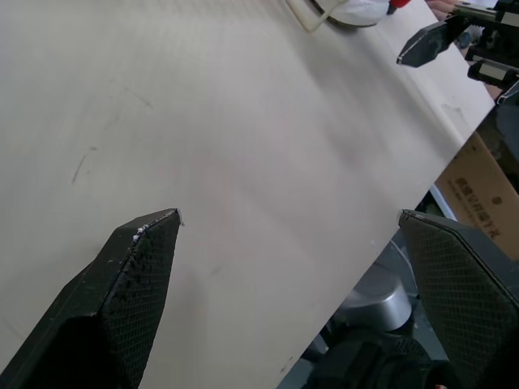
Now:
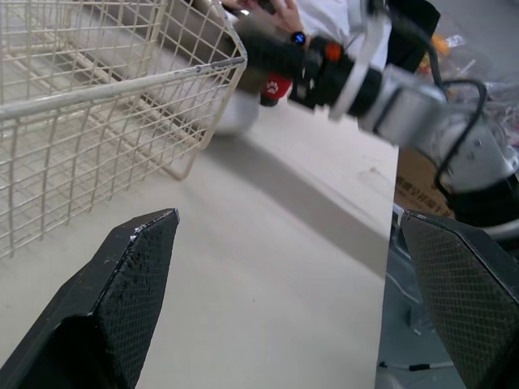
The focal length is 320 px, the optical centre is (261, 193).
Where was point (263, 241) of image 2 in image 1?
[353, 85]
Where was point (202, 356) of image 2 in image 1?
[292, 110]
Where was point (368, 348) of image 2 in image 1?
[408, 198]
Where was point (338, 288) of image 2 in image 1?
[399, 152]
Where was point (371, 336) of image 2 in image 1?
[413, 194]
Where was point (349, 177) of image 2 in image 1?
[434, 101]
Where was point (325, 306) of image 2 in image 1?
[385, 152]
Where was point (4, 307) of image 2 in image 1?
out of view
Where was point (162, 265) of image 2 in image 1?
on the gripper
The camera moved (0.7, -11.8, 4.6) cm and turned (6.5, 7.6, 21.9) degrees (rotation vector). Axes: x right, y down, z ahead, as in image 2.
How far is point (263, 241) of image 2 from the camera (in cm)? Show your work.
In image 1: (353, 85)
Lens distortion: small
With the camera's turn undone = (353, 85) rotated by (-6.5, -7.6, -21.9) degrees = (270, 108)
Parallax in y = 108 - 241 = -133 px
Pixels from centre = 108 - 193 = -85 px
Depth = (focal length * move down - pixels from centre * move ahead) / parallax = (320 * (-11.8) - (-85) * 4.6) / (-133) = (-3776 - (-391)) / (-133) = -3385 / (-133) = 25.5 cm
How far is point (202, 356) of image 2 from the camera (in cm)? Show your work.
In image 1: (292, 110)
Lens distortion: small
With the camera's turn undone = (292, 110) rotated by (-6.5, -7.6, -21.9) degrees = (225, 149)
Parallax in y = 149 - 356 = -207 px
Pixels from centre = 149 - 193 = -44 px
Depth = (focal length * move down - pixels from centre * move ahead) / parallax = (320 * (-11.8) - (-44) * 4.6) / (-207) = (-3776 - (-202.4)) / (-207) = -3573.6 / (-207) = 17.3 cm
